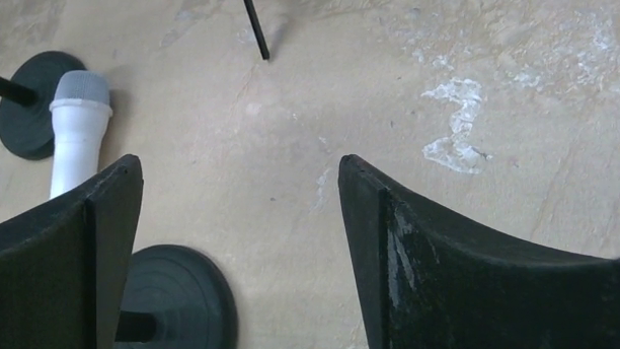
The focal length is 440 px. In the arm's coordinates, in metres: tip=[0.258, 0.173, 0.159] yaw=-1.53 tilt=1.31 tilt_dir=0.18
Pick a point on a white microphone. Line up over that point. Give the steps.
White microphone: pixel (80, 107)
Spot straight below the gripper: (352, 222)
Gap right in the picture ≈ -0.197 m
Gap up in the picture ≈ 0.097 m
Picture right, in the arm's axes = (cos(yaw), sin(yaw)) = (cos(-1.53), sin(-1.53)) = (0.041, -0.999)
Picture up, in the arm's axes = (-sin(yaw), cos(yaw)) = (0.999, 0.041)
Move = gap right × picture right + gap up × picture up = -0.197 × (0.041, -0.999) + 0.097 × (0.999, 0.041) = (0.089, 0.201) m
New position = tip + move = (0.258, 0.173) + (0.089, 0.201) = (0.347, 0.374) m
Length of the move = √(0.089² + 0.201²) = 0.220 m
Lined up already (within 0.02 m)? 0.220 ≥ 0.02, so no
